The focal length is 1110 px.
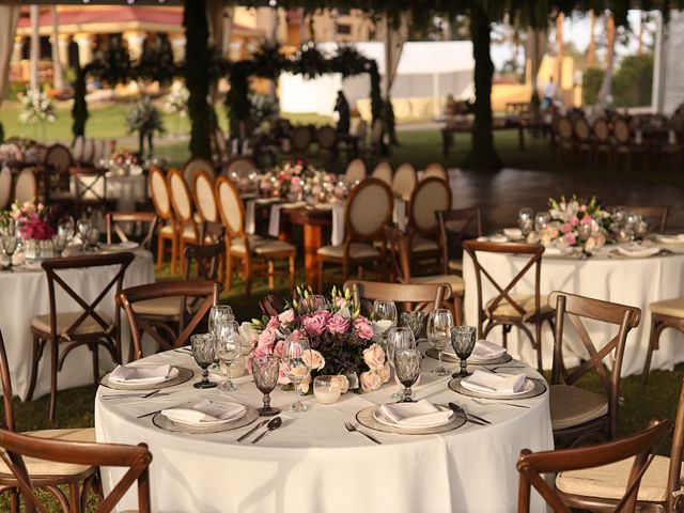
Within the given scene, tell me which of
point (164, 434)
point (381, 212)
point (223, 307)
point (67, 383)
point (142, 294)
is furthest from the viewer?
point (381, 212)

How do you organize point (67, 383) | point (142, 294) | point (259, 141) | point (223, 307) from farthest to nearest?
point (259, 141)
point (67, 383)
point (142, 294)
point (223, 307)

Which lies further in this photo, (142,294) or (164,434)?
(142,294)

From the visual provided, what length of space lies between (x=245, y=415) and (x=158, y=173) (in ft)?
23.2

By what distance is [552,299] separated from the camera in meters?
4.39

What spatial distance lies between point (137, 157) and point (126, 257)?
25.8ft

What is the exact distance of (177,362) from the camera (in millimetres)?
3848

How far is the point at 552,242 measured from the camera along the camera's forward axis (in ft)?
21.2

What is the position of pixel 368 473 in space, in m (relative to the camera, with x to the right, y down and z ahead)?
(0.07, 0.57, 2.93)

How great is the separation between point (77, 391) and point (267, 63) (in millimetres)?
12211

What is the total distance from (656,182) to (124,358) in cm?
1101

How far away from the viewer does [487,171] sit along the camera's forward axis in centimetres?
1783

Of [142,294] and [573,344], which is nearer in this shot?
[142,294]

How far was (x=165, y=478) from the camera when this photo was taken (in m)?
3.07

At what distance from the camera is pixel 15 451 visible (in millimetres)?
2721

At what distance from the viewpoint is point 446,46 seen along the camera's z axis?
3762cm

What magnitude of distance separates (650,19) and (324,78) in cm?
1954

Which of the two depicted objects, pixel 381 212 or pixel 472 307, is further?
pixel 381 212

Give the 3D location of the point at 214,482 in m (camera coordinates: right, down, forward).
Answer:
(-0.34, 0.61, 2.98)

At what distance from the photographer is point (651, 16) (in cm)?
1789

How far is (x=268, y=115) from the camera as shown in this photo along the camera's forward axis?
2280 cm

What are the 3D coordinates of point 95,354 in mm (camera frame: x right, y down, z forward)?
(-1315, 522, 5941)

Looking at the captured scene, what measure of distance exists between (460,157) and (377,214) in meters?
13.5
